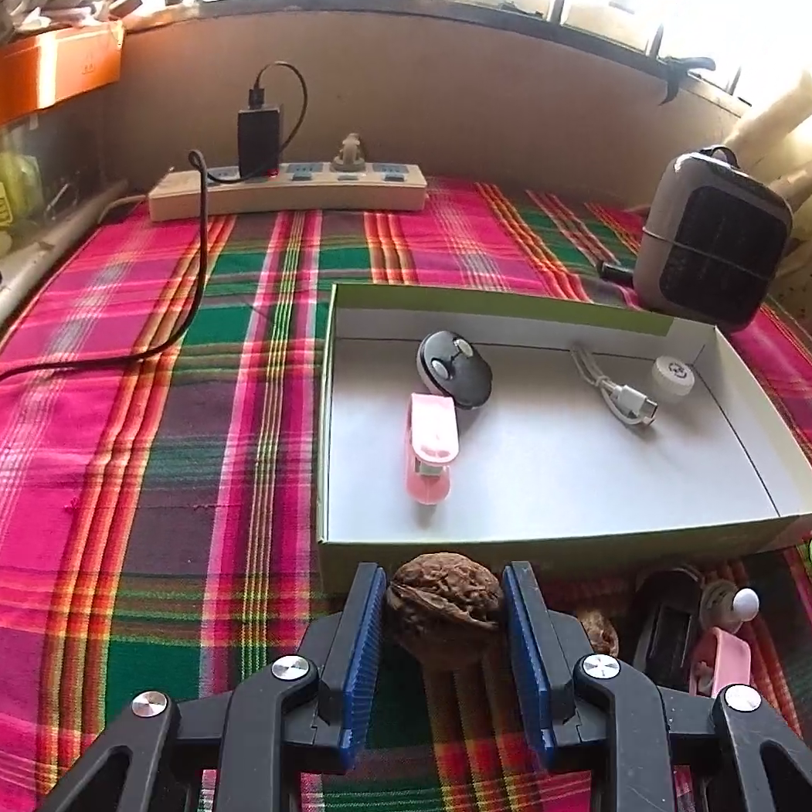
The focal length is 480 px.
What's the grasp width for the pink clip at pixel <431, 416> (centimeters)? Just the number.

1.9

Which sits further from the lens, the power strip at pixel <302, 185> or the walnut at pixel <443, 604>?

power strip

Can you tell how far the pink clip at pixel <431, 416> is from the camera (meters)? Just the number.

0.189

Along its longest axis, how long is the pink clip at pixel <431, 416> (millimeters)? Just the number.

45

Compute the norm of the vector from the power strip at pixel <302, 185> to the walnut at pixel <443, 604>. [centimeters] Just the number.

37.9

